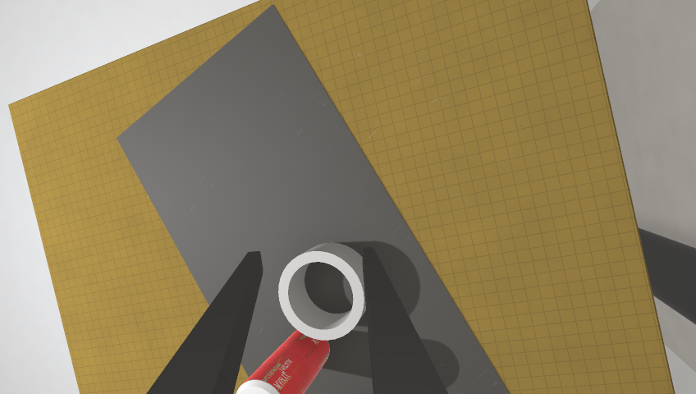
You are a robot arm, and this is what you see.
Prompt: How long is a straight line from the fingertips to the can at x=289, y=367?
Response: 32.8 centimeters

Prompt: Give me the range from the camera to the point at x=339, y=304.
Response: 47.4 centimeters

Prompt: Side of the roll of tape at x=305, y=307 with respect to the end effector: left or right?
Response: left

